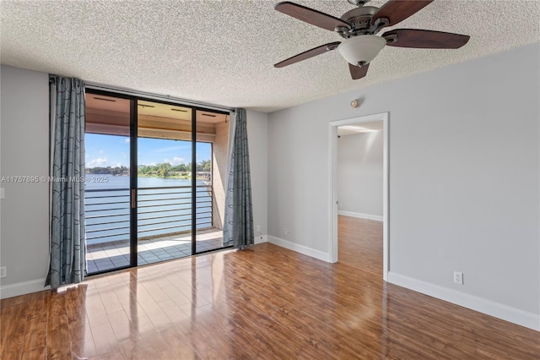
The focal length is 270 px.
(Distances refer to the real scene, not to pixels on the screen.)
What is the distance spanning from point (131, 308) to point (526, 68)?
4.47m

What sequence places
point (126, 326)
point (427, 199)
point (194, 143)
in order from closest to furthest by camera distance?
point (126, 326)
point (427, 199)
point (194, 143)

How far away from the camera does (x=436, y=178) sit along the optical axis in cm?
303

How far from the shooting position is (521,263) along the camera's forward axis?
247cm

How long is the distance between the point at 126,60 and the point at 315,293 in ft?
10.7

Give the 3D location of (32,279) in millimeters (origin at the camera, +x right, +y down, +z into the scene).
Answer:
(-2743, 1145, 3078)

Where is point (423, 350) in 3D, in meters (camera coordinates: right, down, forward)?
(1.21, 1.34, 2.10)

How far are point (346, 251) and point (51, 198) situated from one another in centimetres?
434

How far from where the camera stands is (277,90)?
147 inches

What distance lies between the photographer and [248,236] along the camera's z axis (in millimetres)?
4898

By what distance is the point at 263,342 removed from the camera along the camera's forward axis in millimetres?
2201

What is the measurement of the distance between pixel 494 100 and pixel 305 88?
2.09m

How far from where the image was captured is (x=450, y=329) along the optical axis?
7.84 feet

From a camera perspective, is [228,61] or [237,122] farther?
[237,122]

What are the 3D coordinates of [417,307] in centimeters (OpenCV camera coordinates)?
(153, 132, 277)

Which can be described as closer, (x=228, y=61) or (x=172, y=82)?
(x=228, y=61)

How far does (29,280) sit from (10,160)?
4.53 feet

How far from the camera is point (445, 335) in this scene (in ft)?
7.55

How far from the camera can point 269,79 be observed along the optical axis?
330 cm

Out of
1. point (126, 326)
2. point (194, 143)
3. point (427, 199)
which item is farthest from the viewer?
point (194, 143)

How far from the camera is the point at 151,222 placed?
5316 mm

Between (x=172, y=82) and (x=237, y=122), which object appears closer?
(x=172, y=82)

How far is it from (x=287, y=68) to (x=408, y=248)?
2.58 meters
